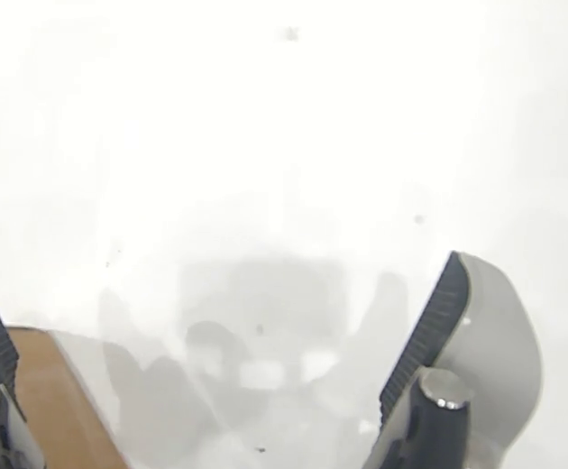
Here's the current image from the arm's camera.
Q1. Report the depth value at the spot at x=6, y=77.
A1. 22.6 centimeters

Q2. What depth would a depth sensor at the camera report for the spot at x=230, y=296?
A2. 18.4 centimeters

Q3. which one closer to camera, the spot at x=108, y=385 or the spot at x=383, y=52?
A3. the spot at x=108, y=385

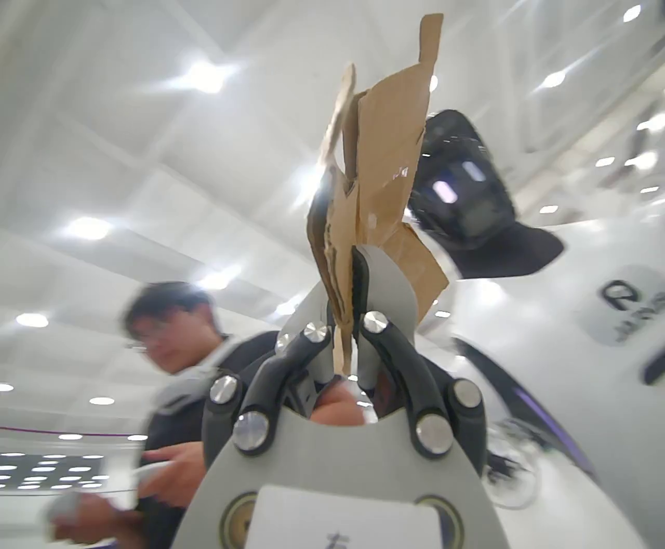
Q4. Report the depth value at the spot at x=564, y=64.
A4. 387.3 centimeters

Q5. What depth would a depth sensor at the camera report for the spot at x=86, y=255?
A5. 353.3 centimeters

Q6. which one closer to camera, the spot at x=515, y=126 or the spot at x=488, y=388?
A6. the spot at x=488, y=388

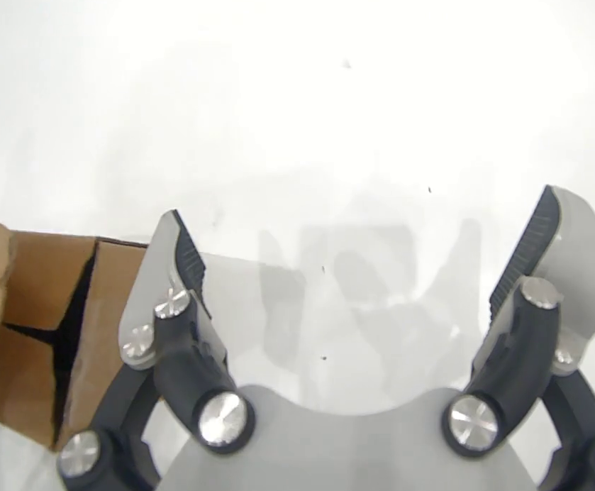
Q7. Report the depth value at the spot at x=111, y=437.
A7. 7.7 centimeters

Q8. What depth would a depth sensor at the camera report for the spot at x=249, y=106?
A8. 23.0 centimeters

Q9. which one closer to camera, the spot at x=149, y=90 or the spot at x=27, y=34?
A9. the spot at x=149, y=90

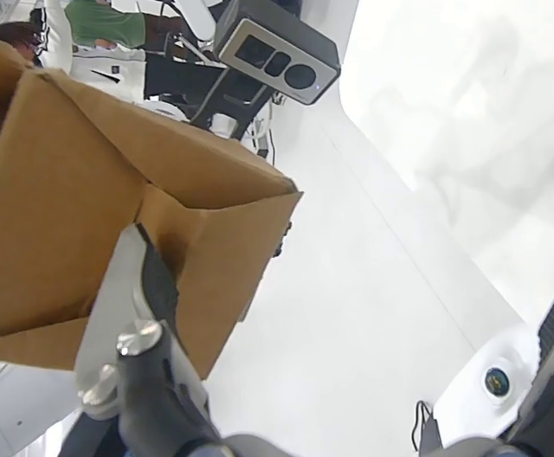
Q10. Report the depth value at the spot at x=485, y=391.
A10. 70.7 centimeters

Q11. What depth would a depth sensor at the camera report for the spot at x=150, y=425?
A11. 7.5 centimeters

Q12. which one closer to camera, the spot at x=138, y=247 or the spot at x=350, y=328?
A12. the spot at x=138, y=247

